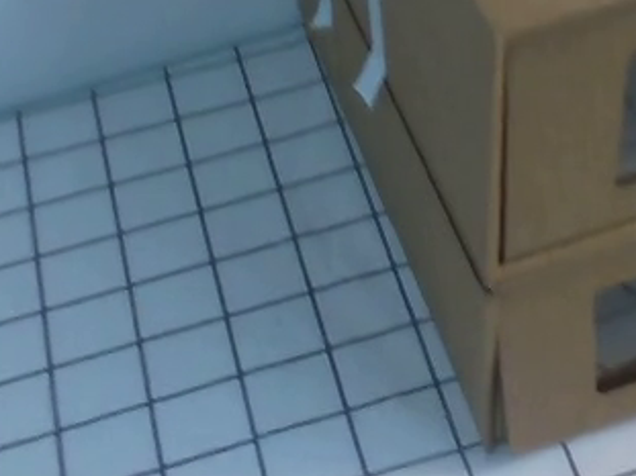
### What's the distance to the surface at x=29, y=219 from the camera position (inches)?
29.5 inches

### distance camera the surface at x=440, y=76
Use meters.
0.465 meters

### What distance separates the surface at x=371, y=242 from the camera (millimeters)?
699 millimeters

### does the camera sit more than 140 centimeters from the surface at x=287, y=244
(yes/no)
no

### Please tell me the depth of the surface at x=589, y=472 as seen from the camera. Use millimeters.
592 millimeters

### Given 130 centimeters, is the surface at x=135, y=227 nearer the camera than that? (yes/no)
yes

